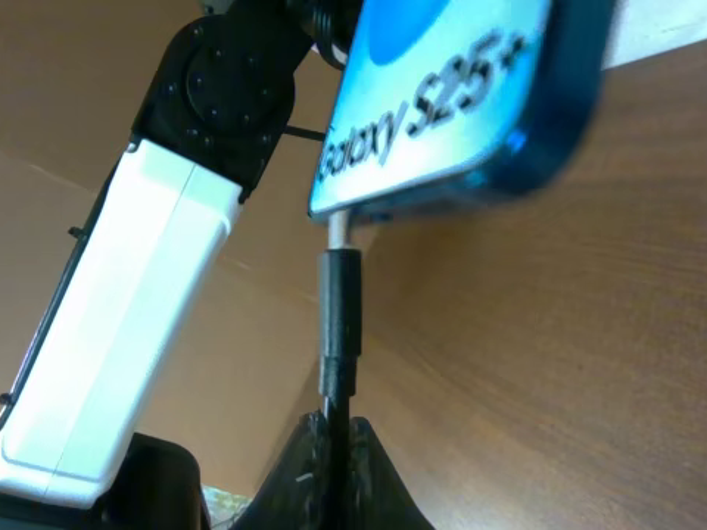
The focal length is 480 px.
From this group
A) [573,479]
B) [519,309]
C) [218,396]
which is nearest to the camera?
[573,479]

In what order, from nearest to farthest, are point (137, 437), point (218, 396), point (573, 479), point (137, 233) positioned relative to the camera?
point (137, 233) < point (137, 437) < point (573, 479) < point (218, 396)

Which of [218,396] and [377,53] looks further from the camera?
[218,396]

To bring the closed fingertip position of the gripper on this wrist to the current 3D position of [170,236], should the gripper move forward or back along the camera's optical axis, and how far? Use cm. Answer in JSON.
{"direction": "forward", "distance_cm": 13.2}

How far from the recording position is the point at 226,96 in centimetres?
21.3

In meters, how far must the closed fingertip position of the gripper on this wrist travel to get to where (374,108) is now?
0.063

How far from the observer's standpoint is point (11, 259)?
72.6cm

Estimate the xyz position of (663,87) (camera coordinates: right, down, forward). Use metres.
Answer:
(0.313, -0.179, 0.486)

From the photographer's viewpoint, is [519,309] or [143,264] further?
[519,309]

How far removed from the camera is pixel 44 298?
748 millimetres

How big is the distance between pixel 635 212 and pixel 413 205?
46.5 centimetres

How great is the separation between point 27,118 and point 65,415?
669 millimetres

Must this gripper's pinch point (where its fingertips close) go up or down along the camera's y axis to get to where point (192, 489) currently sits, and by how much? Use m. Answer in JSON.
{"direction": "down", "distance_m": 0.111}

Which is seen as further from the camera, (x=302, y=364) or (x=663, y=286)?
(x=302, y=364)

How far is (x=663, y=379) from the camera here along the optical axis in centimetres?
36.5

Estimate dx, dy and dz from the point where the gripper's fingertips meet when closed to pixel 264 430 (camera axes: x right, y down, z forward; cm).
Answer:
(-17.2, 29.1, 83.8)

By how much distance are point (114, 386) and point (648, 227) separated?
1.456ft

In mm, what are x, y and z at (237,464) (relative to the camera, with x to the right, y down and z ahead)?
(-224, 386, 918)

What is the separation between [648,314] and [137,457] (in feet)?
1.312

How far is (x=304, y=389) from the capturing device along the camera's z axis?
937 mm

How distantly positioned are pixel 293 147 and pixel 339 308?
853 mm

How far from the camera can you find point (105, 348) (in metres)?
0.230

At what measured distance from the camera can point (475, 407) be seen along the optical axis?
0.519 meters

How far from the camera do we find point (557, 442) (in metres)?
0.418

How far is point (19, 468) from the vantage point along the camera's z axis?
0.757ft

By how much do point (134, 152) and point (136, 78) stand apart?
0.643 meters

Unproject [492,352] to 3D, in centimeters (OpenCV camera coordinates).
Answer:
(15.4, 9.7, 53.3)
